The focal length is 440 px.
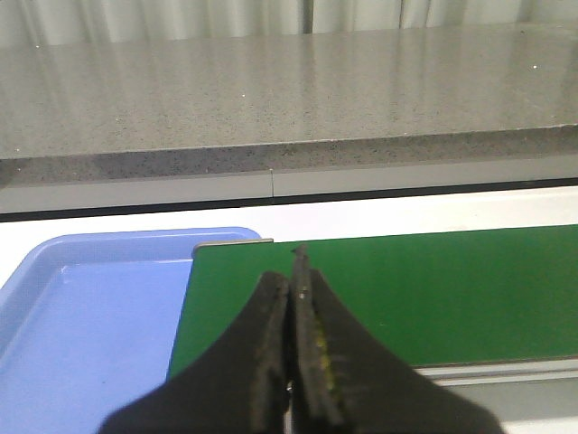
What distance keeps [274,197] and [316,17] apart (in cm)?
60.9

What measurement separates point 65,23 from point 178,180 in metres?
0.710

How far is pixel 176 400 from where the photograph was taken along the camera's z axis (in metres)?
0.062

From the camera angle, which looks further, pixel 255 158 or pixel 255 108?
pixel 255 108

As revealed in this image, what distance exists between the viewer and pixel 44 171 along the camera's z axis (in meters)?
0.578

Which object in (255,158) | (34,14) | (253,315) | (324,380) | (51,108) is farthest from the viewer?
(34,14)

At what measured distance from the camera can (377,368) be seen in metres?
0.071

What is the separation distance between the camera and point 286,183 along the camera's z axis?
0.607 meters

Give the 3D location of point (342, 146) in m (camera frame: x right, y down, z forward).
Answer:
(0.068, -0.066, 0.572)

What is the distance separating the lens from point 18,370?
0.401 meters

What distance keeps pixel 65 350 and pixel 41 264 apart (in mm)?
124

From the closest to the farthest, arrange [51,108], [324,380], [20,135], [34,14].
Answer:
[324,380], [20,135], [51,108], [34,14]

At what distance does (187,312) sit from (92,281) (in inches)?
7.48

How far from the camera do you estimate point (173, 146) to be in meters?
0.571

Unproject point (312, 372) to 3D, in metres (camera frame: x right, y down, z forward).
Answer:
(0.004, 0.029, 0.073)

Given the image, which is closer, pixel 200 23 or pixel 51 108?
pixel 51 108

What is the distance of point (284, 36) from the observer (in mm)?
1078

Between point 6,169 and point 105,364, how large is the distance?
0.321 m

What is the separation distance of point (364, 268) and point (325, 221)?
0.187m

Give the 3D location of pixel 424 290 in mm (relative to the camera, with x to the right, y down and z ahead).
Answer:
(112, 78, 370)

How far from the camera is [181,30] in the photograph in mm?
1065

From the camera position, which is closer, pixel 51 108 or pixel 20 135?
pixel 20 135

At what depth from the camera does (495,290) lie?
365 mm
